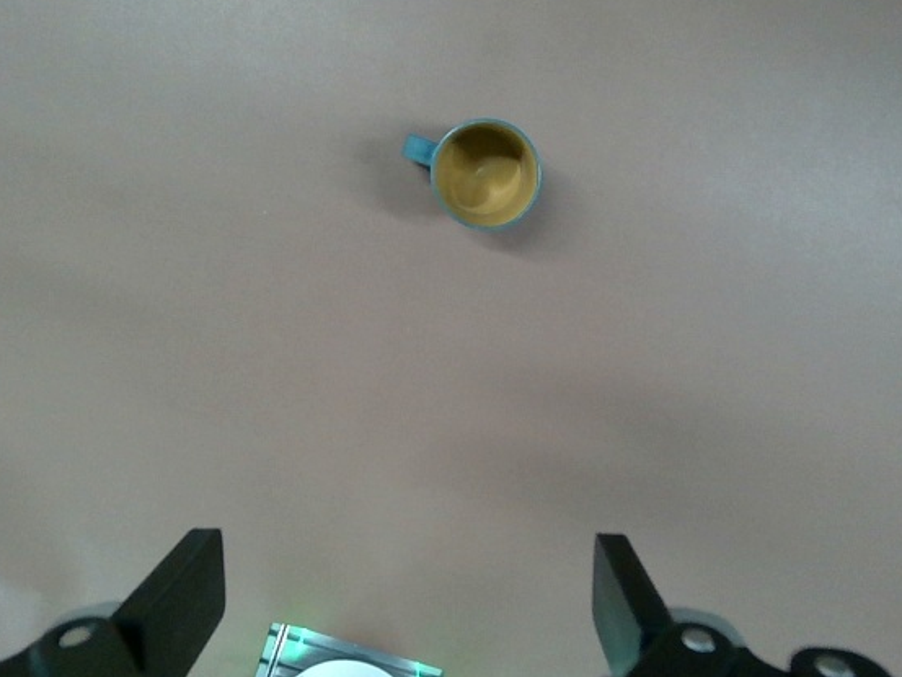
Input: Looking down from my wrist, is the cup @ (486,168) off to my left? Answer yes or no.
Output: No
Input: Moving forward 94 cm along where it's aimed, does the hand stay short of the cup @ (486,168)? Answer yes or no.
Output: No
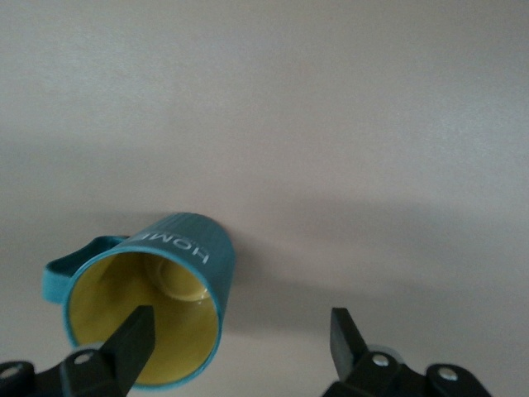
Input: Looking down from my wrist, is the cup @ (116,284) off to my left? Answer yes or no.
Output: Yes
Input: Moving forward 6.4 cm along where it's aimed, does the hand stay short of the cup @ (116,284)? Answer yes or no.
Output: No
